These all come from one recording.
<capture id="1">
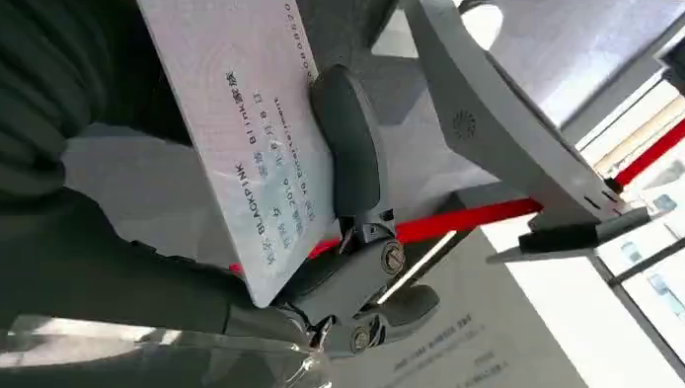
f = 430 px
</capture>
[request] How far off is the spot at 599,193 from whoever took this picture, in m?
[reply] 1.14 m
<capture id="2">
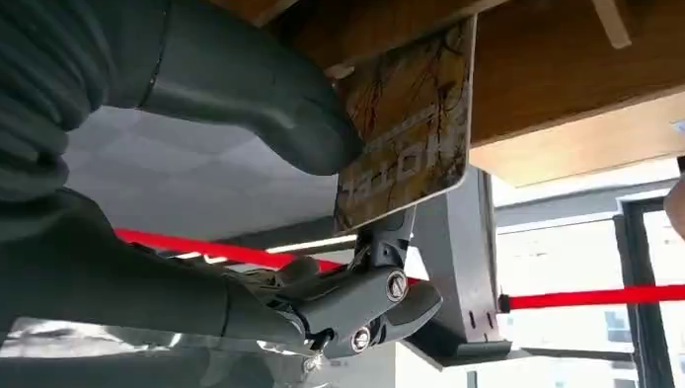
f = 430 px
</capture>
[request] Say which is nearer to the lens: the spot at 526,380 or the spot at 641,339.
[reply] The spot at 641,339
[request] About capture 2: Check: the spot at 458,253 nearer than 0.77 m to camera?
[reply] No
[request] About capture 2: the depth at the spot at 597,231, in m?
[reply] 3.41 m
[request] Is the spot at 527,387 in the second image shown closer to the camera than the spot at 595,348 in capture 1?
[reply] No
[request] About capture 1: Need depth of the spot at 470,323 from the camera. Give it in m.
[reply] 3.35 m
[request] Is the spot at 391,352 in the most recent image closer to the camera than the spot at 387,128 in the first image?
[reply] No
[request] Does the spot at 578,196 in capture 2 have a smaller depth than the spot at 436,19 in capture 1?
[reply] No
